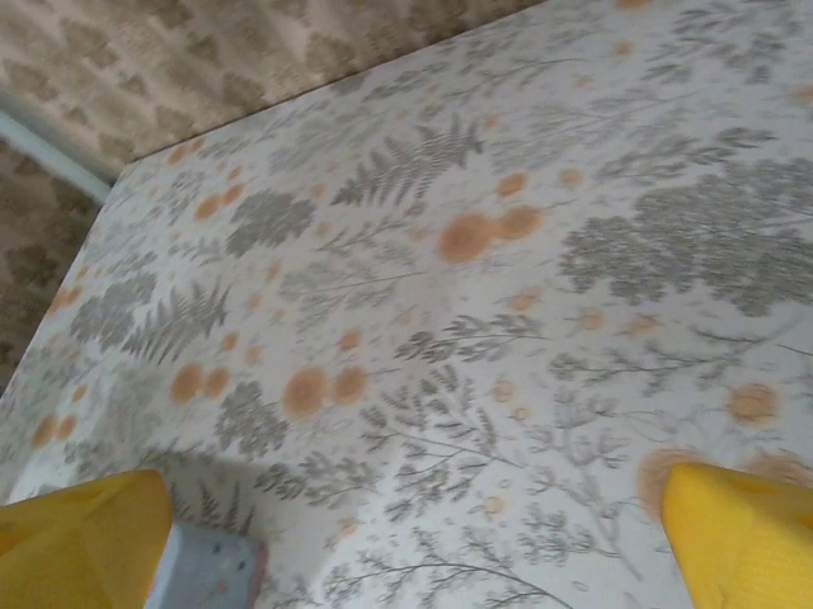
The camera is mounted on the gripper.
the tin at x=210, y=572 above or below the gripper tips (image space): below
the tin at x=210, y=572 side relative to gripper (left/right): left
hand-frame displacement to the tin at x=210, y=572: 4.7 inches left, 7.7 inches down, 5.0 inches forward
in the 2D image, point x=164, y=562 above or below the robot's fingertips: below
